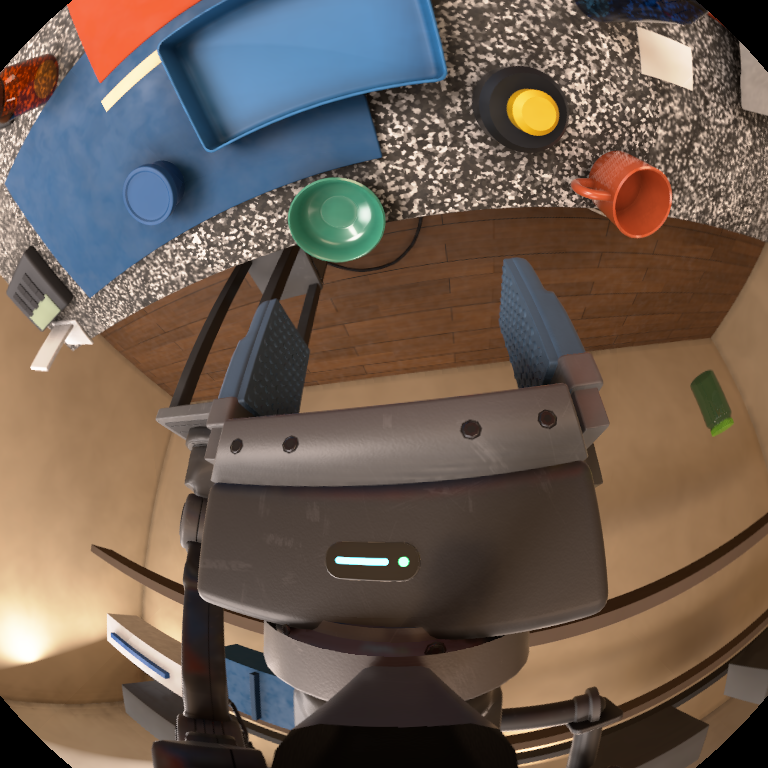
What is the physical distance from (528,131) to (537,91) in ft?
0.13

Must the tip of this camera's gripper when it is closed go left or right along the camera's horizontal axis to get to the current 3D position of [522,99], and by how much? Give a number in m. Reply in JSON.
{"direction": "right", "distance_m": 0.106}

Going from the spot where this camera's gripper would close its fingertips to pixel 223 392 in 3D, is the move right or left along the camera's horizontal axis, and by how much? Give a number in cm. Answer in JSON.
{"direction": "left", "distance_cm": 6.1}

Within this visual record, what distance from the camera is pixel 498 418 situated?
0.204 feet

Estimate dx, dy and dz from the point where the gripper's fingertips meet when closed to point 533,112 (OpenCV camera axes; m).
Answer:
(0.116, -0.186, 0.020)

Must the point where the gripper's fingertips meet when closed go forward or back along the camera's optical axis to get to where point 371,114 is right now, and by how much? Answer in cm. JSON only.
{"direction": "forward", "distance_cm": 7.0}

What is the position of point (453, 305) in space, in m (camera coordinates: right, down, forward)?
(0.333, -0.376, 1.370)

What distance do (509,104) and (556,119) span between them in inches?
1.64

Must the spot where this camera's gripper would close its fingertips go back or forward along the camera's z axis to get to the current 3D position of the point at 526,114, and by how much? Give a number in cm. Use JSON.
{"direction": "forward", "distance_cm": 2.3}

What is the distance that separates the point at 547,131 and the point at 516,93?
0.139 ft

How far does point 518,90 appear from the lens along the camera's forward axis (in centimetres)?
14.3

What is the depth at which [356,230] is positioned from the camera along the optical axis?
0.986ft

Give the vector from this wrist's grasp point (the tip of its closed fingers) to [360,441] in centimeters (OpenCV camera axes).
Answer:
(-0.9, 4.6, -6.0)

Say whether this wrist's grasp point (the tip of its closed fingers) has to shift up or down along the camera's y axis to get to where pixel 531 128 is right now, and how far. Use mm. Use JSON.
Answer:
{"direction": "up", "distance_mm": 178}

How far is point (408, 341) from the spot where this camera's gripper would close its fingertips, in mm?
1486

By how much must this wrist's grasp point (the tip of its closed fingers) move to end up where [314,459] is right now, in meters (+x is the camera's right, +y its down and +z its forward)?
(-0.020, 0.051, -0.060)

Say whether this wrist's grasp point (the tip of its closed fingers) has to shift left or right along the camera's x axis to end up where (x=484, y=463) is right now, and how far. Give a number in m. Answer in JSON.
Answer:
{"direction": "right", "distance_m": 0.017}

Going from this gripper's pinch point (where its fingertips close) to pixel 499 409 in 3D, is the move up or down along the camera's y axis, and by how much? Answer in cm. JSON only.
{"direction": "down", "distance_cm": 3.9}

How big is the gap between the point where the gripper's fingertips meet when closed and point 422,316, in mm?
1357

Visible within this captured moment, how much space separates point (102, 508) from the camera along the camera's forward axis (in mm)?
1246
